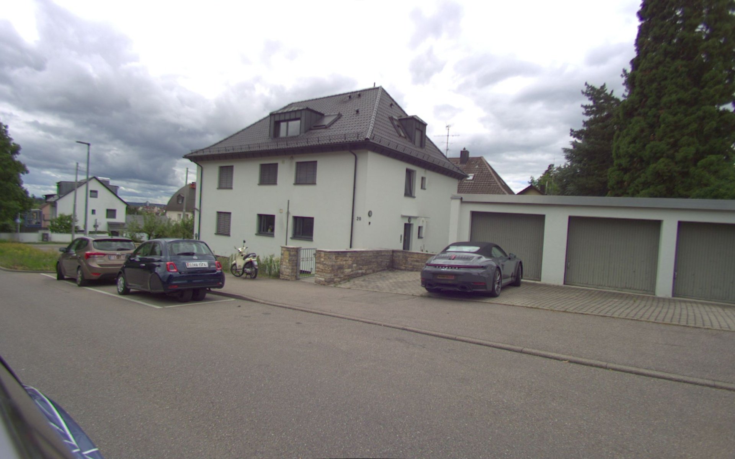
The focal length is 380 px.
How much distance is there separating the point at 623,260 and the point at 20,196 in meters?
58.4

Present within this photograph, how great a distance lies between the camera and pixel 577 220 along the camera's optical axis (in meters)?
12.0

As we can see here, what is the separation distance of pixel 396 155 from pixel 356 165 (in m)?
2.35

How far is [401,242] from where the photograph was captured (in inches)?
789

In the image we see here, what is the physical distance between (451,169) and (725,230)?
1497 cm

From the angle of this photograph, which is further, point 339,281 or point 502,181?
point 502,181

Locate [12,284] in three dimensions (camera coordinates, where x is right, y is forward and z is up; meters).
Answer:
(-11.52, 12.60, -1.80)

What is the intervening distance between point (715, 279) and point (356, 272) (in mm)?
10176

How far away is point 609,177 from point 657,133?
14.9 feet

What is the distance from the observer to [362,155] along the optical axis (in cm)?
1728

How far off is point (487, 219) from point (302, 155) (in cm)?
992

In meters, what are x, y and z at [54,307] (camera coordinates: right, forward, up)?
(-6.69, 8.33, -1.68)

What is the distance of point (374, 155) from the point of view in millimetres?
17582

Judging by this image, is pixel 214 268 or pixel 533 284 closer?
pixel 214 268

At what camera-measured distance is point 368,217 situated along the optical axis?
57.1ft

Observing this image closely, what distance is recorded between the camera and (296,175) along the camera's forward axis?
1999cm

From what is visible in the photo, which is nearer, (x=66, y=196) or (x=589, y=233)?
(x=589, y=233)

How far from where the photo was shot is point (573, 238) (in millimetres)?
12048

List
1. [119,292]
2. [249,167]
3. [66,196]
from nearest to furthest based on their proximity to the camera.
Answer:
[119,292] < [249,167] < [66,196]

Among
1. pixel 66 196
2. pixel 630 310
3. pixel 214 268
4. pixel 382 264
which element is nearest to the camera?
pixel 630 310

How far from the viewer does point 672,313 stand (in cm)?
758

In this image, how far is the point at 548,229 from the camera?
12.2 meters

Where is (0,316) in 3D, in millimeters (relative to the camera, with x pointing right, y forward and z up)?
(-6826, 7218, -1633)
